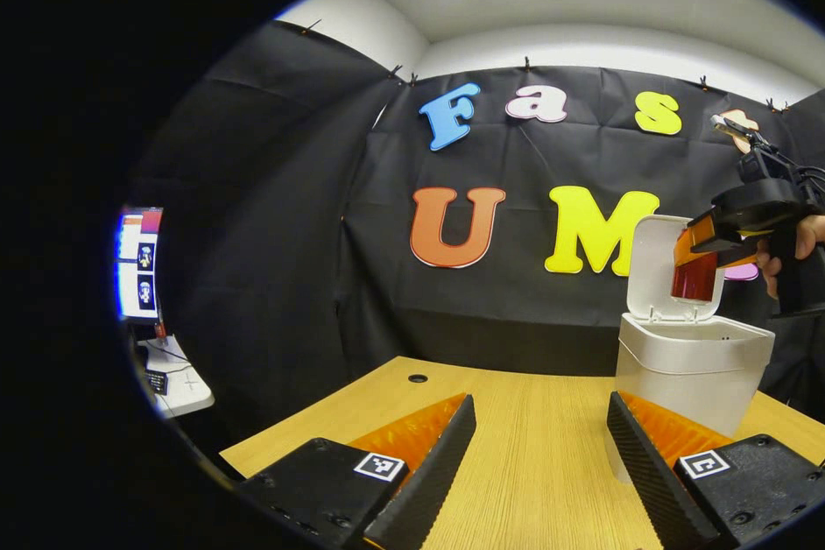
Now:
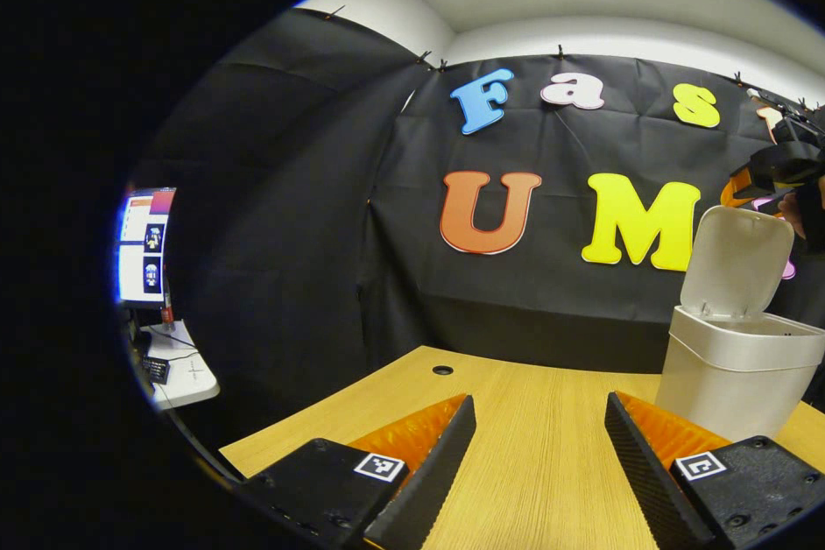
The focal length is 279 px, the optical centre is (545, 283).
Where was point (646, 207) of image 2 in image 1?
[606, 217]
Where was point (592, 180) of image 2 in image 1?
[554, 193]
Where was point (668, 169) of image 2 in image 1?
[628, 178]
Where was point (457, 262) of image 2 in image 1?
[427, 276]
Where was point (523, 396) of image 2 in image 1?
[492, 400]
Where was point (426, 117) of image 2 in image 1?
[397, 133]
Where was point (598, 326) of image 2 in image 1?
[562, 332]
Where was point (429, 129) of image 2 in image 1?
[399, 145]
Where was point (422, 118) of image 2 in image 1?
[393, 134]
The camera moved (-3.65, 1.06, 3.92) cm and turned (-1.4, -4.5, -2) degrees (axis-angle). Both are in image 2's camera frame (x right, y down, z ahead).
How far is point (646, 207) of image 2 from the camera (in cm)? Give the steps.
Same point in image 1: (606, 217)
Lens distortion: too large to triangulate
Depth: about 72.7 cm
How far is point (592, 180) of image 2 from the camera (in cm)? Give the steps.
Same point in image 1: (554, 193)
Lens distortion: too large to triangulate
Depth: about 72.6 cm
